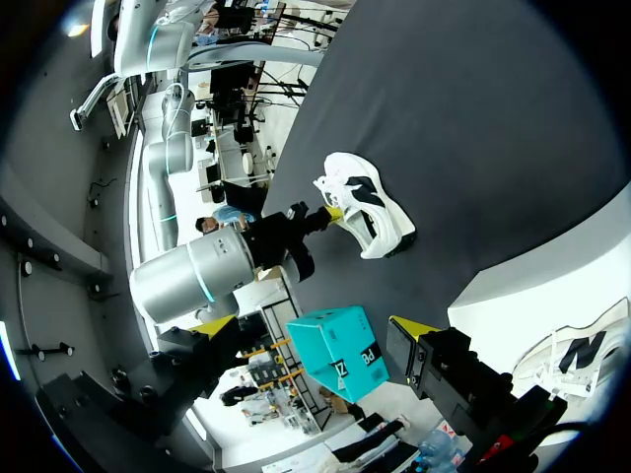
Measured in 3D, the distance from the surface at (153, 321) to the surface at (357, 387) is 564 mm.
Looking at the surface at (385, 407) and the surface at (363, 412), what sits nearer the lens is the surface at (385, 407).
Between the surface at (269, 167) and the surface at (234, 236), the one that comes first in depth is the surface at (234, 236).
